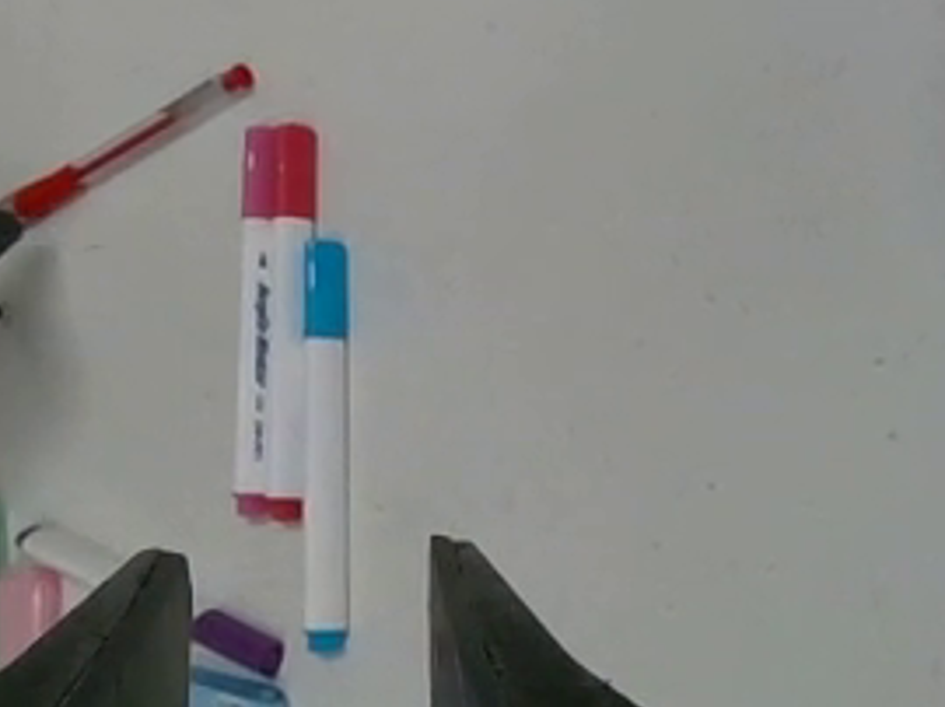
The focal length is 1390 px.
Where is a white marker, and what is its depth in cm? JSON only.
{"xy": [323, 260], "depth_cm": 41.7}
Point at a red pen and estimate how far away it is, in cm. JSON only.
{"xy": [36, 201], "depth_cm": 51.0}
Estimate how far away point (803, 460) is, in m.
0.33
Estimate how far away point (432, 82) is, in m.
0.41
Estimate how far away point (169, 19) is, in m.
0.48
